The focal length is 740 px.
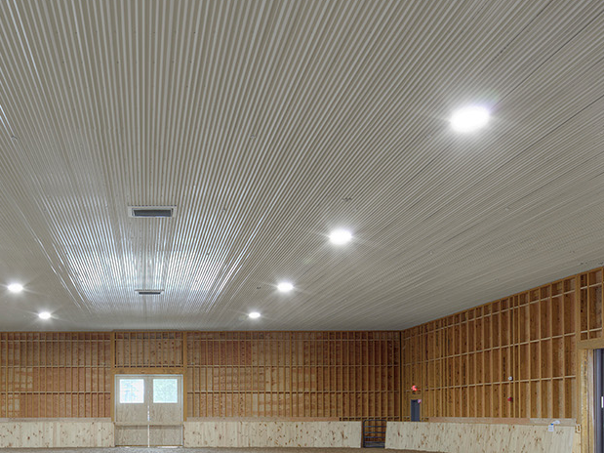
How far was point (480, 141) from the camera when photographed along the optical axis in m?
9.24

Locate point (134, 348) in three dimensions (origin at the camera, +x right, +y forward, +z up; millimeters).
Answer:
(-6452, 27743, -4655)

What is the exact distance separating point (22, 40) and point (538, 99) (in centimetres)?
499

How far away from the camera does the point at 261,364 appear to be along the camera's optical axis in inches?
1129

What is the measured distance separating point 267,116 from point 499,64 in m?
2.24

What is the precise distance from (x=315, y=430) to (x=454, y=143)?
800 inches

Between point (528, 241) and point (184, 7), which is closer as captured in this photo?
point (184, 7)

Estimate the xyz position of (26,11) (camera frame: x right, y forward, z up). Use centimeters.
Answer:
(-213, 567, 166)

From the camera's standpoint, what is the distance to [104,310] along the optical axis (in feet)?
72.4

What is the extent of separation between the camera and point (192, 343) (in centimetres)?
2826

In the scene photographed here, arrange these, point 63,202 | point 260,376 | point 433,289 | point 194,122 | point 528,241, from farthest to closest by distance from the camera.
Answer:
point 260,376 > point 433,289 > point 528,241 > point 63,202 > point 194,122

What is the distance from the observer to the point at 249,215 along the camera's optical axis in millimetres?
12053

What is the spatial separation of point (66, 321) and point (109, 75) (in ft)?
62.2

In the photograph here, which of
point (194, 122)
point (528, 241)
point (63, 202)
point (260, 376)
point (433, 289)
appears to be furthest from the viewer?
point (260, 376)

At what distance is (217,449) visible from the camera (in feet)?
80.5

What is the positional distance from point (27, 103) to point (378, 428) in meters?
24.1

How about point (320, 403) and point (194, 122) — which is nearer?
point (194, 122)

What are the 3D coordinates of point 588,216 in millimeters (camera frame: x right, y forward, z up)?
(4326, 12924, 69)

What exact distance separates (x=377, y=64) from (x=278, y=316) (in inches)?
698

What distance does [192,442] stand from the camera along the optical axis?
27.0 meters

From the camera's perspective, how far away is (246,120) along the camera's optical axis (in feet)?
27.0

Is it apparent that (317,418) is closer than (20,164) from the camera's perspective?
No

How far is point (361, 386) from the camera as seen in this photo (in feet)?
96.0
